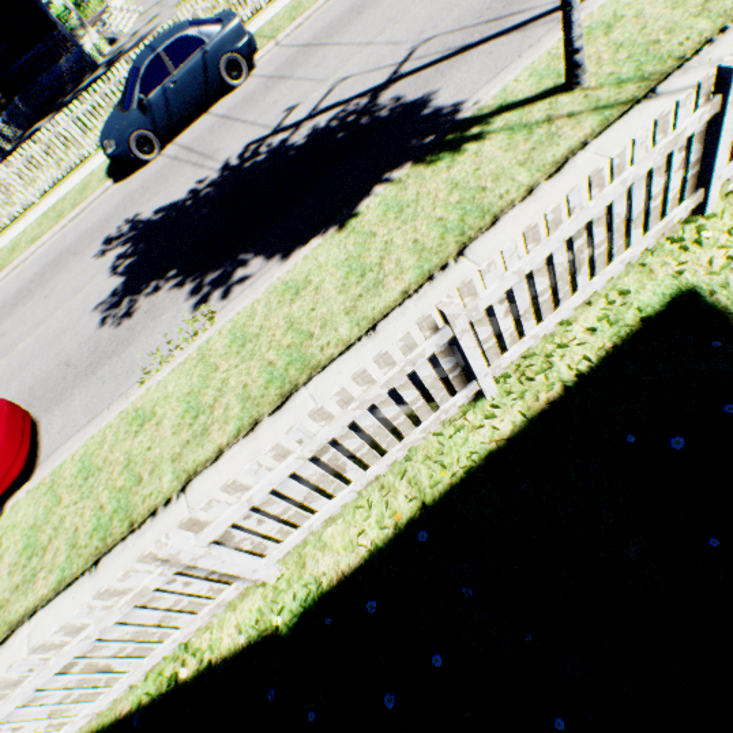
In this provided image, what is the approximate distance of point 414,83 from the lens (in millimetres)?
7559

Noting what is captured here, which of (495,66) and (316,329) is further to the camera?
(495,66)

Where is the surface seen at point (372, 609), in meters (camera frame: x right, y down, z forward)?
(0.05, 1.88, 3.32)

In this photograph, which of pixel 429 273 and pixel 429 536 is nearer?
pixel 429 536

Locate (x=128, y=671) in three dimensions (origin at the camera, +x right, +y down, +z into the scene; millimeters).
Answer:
(-2162, 2778, 3924)

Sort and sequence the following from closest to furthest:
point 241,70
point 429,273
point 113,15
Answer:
point 429,273, point 241,70, point 113,15

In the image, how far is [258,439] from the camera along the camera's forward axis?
15.5 feet

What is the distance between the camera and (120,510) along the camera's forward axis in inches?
200

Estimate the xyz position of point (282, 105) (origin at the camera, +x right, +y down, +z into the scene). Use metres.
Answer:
(-1.82, -5.68, 9.70)

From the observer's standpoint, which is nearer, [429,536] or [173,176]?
[429,536]

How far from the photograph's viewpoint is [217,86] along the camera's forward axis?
37.8 ft

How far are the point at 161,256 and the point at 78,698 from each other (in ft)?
23.0

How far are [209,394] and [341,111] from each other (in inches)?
237

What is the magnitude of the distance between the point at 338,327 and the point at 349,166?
3.41 metres

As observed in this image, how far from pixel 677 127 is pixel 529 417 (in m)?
2.34

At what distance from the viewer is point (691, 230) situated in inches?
152

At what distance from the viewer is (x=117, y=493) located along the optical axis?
207 inches

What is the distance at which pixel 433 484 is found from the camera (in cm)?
364

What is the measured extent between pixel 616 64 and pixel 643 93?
2.52 feet

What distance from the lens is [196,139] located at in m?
11.1

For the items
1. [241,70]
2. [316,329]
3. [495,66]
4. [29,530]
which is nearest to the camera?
[316,329]

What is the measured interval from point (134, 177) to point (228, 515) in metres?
11.8

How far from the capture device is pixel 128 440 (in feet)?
18.7
